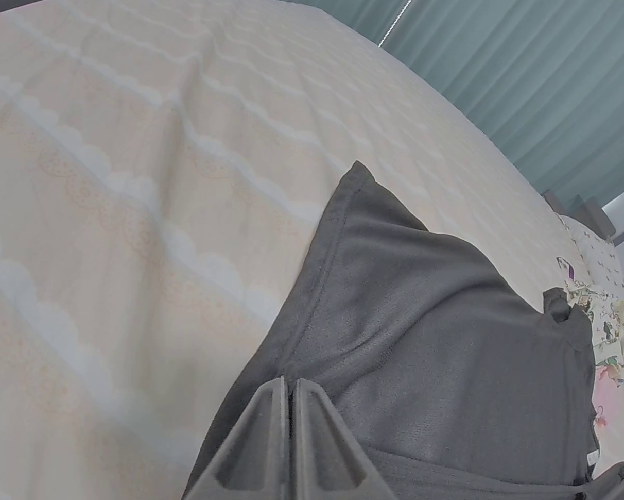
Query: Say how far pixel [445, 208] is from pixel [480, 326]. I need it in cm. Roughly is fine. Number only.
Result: 16
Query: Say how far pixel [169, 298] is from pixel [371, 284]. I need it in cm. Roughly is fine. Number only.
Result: 12
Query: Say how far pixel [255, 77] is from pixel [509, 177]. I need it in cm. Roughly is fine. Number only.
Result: 89
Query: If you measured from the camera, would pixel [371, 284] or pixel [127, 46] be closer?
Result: pixel [371, 284]
